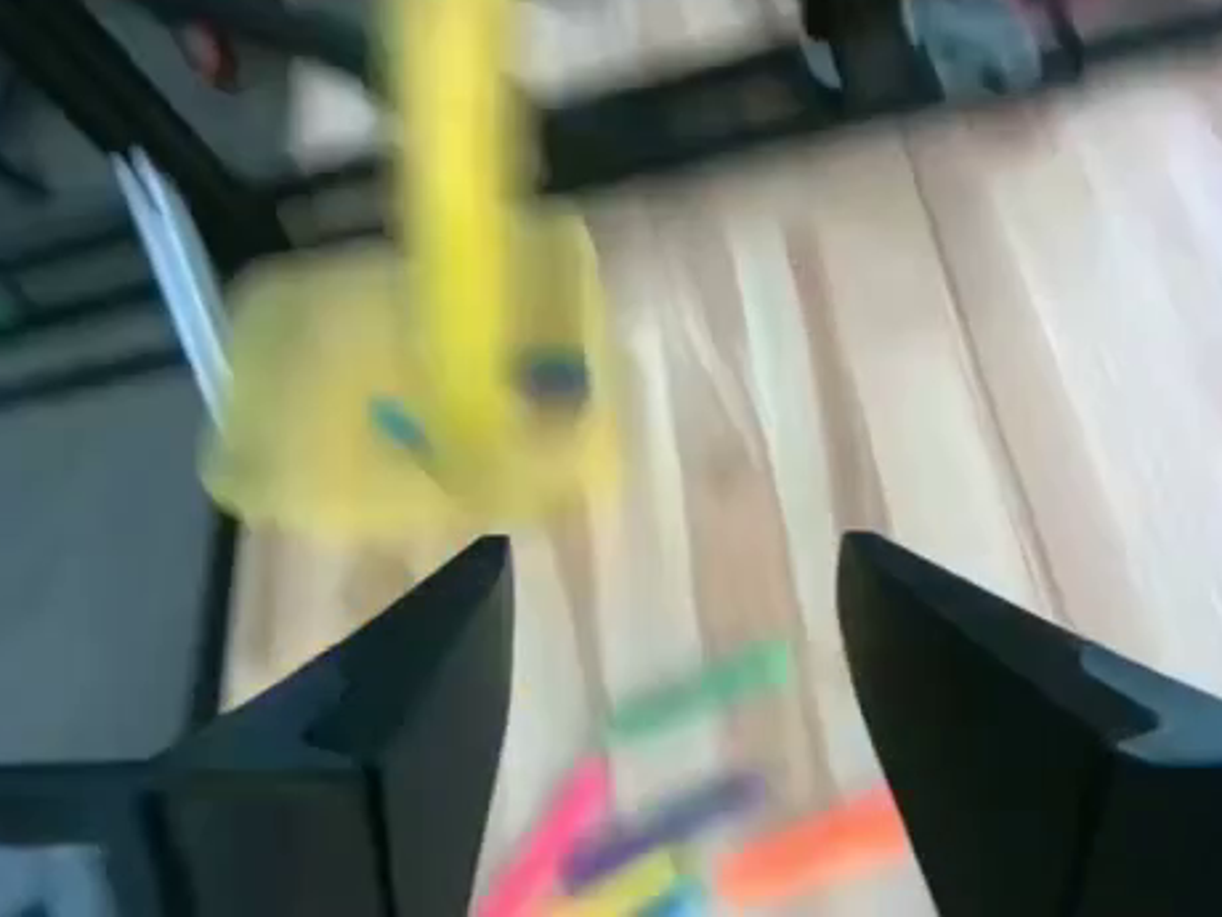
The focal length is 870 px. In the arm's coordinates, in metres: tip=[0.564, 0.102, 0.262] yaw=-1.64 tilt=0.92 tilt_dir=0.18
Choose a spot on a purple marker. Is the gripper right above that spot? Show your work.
Purple marker: at (718, 798)
Spot straight below the gripper: (849, 811)
Offset right in the picture ≈ -0.050 m
Offset up in the picture ≈ 0.006 m
Picture right, in the arm's axes = (cos(yaw), sin(yaw)) = (cos(-1.64), sin(-1.64)) = (-0.069, -0.998)
Picture up, in the arm's axes = (-sin(yaw), cos(yaw)) = (0.998, -0.069)
Move = offset right × picture right + offset up × picture up = -0.050 × (-0.069, -0.998) + 0.006 × (0.998, -0.069) = (0.009, 0.049) m
Target = tip + move = (0.564, 0.102) + (0.009, 0.049) = (0.573, 0.151) m
Distance to move = √(0.009² + 0.049²) = 0.050 m
Lined up (within 0.02 m)? 0.050 ≥ 0.02, so no
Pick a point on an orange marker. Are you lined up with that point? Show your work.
Orange marker: at (843, 841)
Spot straight below the gripper: (849, 811)
Offset right in the picture ≈ -0.003 m
Offset up in the picture ≈ -0.010 m
Picture right, in the arm's axes = (cos(yaw), sin(yaw)) = (cos(-1.64), sin(-1.64)) = (-0.069, -0.998)
Picture up, in the arm's axes = (-sin(yaw), cos(yaw)) = (0.998, -0.069)
Move = offset right × picture right + offset up × picture up = -0.003 × (-0.069, -0.998) + (-0.010) × (0.998, -0.069) = (-0.010, 0.004) m
Target = tip + move = (0.564, 0.102) + (-0.010, 0.004) = (0.554, 0.106) m
Distance to move = √((-0.010)² + 0.004²) = 0.011 m
Lined up (within 0.02 m)? 0.011 < 0.02, so yes
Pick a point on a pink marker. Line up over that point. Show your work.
Pink marker: at (577, 809)
Spot straight below the gripper: (849, 811)
Offset right in the picture ≈ -0.107 m
Offset up in the picture ≈ 0.004 m
Picture right, in the arm's axes = (cos(yaw), sin(yaw)) = (cos(-1.64), sin(-1.64)) = (-0.069, -0.998)
Picture up, in the arm's axes = (-sin(yaw), cos(yaw)) = (0.998, -0.069)
Move = offset right × picture right + offset up × picture up = -0.107 × (-0.069, -0.998) + 0.004 × (0.998, -0.069) = (0.011, 0.107) m
Target = tip + move = (0.564, 0.102) + (0.011, 0.107) = (0.575, 0.209) m
Distance to move = √(0.011² + 0.107²) = 0.108 m
Lined up to begin with (within 0.02 m)? 0.108 ≥ 0.02, so no
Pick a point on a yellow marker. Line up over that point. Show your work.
Yellow marker: at (654, 865)
Spot straight below the gripper: (849, 811)
Offset right in the picture ≈ -0.076 m
Offset up in the picture ≈ -0.017 m
Picture right, in the arm's axes = (cos(yaw), sin(yaw)) = (cos(-1.64), sin(-1.64)) = (-0.069, -0.998)
Picture up, in the arm's axes = (-sin(yaw), cos(yaw)) = (0.998, -0.069)
Move = offset right × picture right + offset up × picture up = -0.076 × (-0.069, -0.998) + (-0.017) × (0.998, -0.069) = (-0.012, 0.077) m
Target = tip + move = (0.564, 0.102) + (-0.012, 0.077) = (0.552, 0.179) m
Distance to move = √((-0.012)² + 0.077²) = 0.078 m
Lined up to begin with (within 0.02 m)? 0.078 ≥ 0.02, so no
